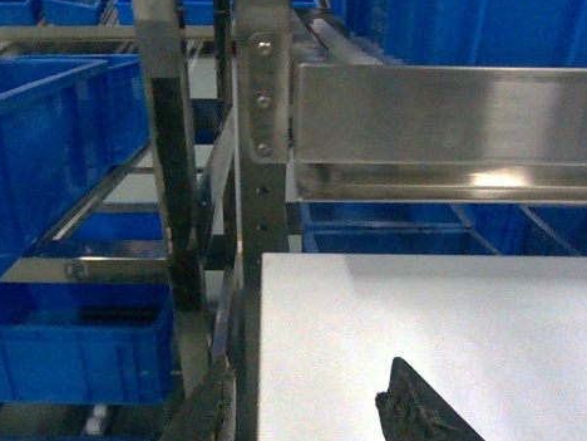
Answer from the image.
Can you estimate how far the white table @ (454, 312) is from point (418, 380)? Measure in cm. 35.8 centimeters
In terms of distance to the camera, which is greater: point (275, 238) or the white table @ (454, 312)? point (275, 238)
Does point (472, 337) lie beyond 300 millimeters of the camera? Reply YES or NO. YES
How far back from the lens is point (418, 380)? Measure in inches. 3.6 inches
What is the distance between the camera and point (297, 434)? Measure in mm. 322 millimeters
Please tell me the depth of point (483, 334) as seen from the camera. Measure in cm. 40.6 centimeters
